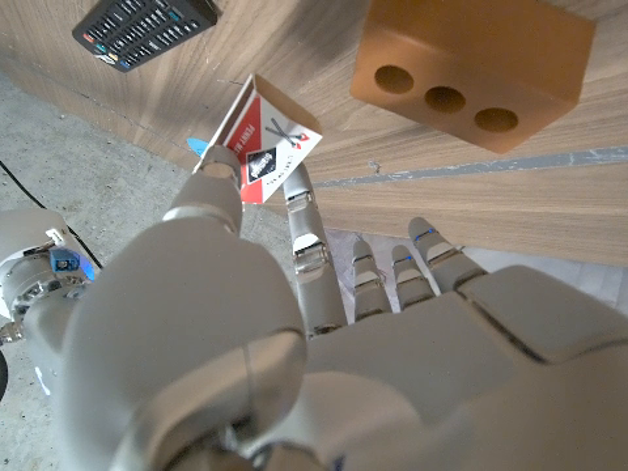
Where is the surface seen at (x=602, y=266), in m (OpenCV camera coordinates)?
(0.384, 0.038, 0.367)

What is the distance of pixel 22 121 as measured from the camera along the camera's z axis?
2.189 ft

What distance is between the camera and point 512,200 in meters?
0.30

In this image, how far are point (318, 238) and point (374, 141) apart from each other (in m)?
0.19

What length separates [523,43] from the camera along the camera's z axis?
12.5cm

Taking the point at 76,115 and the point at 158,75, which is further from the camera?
the point at 76,115

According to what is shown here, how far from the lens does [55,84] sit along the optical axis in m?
0.53

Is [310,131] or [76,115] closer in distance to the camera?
[310,131]

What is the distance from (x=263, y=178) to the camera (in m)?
0.14

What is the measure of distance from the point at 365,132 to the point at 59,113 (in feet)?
2.52

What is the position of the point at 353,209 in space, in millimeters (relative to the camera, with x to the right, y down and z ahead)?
(81, -46, 578)

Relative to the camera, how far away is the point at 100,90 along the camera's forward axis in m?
0.47

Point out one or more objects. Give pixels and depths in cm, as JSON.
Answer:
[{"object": "match box", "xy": [259, 138], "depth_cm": 12.4}]

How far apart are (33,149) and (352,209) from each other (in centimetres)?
71.2

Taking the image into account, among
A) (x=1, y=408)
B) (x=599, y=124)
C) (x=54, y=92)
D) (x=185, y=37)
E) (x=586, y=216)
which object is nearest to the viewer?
(x=599, y=124)

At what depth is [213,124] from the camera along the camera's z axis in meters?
0.43

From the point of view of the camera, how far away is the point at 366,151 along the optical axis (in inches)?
12.65

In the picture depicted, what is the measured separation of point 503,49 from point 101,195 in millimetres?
863
